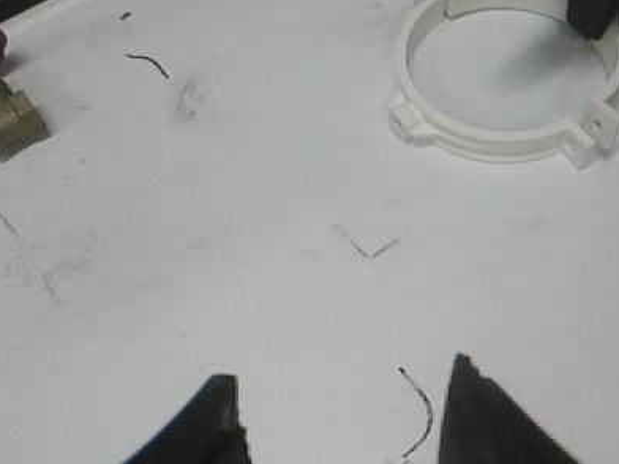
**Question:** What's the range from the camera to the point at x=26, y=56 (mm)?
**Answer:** 488 mm.

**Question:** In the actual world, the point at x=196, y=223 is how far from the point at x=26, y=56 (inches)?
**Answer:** 6.6 in.

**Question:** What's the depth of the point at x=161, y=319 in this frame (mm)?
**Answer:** 389 mm.

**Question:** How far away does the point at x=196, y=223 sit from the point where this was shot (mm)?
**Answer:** 415 mm.

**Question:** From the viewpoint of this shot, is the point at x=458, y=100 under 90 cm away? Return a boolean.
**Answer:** True

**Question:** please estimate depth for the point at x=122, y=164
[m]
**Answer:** 0.440 m.

